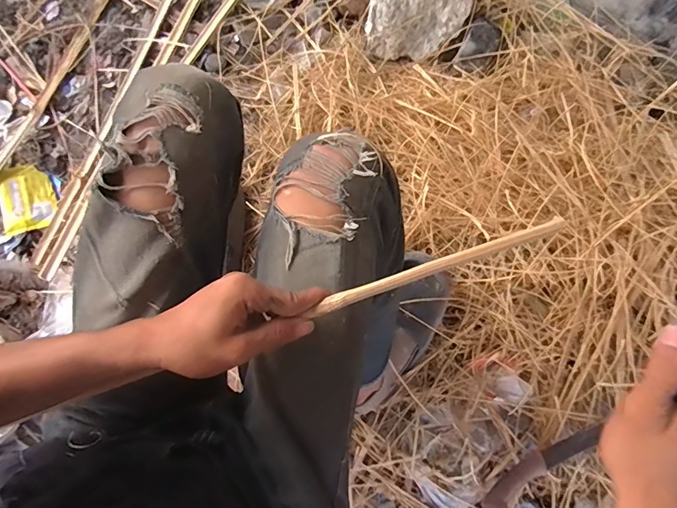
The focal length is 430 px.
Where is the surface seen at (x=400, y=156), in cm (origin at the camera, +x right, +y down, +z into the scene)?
(12.9, -20.4, 89.3)

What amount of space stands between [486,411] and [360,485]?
26.2 centimetres

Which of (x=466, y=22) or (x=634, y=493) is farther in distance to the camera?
(x=466, y=22)

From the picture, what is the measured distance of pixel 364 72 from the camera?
0.932m

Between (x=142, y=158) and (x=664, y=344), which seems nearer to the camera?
(x=664, y=344)

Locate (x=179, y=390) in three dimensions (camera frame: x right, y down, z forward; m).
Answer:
(-0.186, 0.159, 0.492)

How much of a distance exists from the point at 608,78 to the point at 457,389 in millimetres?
754

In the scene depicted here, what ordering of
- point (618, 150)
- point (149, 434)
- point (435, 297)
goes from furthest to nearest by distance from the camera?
1. point (618, 150)
2. point (435, 297)
3. point (149, 434)

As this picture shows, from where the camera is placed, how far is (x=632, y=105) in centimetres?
93.1

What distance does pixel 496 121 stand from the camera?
882 millimetres

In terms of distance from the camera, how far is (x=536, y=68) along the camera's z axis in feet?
3.059

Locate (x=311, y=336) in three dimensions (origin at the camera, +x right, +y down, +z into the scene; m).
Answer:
(-0.026, 0.080, 0.412)

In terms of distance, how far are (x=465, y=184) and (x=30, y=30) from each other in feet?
3.271

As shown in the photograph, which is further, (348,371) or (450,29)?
(450,29)

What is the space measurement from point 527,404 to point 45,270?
92.4cm

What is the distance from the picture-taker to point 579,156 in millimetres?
887

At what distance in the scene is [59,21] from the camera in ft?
3.063

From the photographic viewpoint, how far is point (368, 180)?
1.341 feet

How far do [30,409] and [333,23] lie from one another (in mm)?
943

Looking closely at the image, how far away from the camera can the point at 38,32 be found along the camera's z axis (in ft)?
3.037

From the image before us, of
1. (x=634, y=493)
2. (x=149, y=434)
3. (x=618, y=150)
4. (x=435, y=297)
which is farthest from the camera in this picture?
(x=618, y=150)

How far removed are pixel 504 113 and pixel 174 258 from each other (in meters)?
0.752

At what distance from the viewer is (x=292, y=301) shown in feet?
1.136
